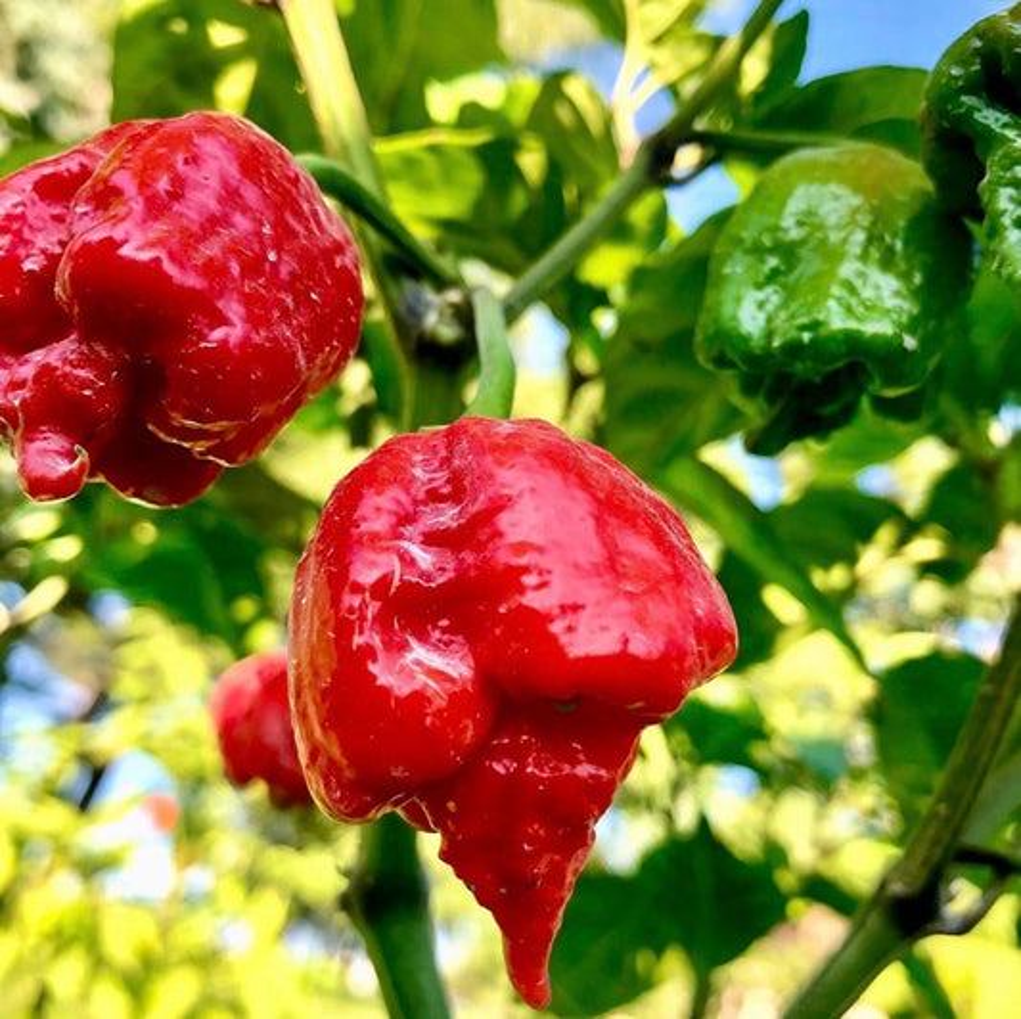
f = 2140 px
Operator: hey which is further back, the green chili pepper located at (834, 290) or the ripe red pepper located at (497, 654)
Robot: The green chili pepper
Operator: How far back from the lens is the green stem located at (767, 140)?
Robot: About 28.6 cm
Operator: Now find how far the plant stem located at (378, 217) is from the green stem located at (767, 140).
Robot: About 6.0 cm
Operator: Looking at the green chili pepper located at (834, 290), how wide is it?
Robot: About 3.0 cm
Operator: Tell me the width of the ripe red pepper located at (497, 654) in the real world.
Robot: About 4.4 cm
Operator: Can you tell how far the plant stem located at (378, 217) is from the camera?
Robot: About 25.6 cm
